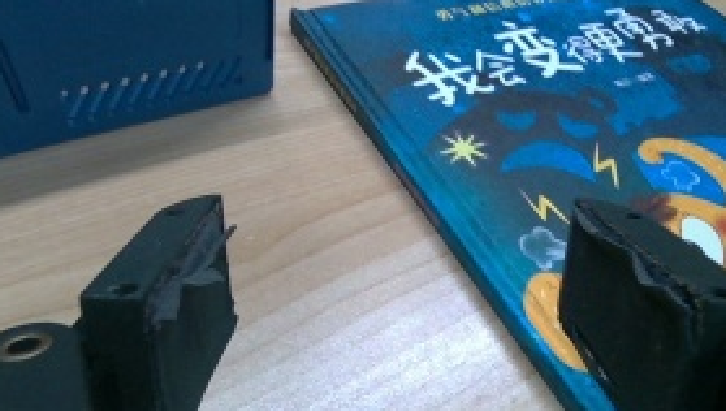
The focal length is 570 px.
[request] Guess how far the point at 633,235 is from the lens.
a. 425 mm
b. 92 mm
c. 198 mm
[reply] b
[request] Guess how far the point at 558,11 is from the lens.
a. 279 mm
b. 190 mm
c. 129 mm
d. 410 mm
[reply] a
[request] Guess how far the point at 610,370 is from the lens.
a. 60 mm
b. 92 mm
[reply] b
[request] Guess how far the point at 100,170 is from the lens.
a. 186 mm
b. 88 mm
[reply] a
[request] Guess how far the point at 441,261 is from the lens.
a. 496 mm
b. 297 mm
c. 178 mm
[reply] c
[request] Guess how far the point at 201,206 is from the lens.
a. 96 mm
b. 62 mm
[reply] a
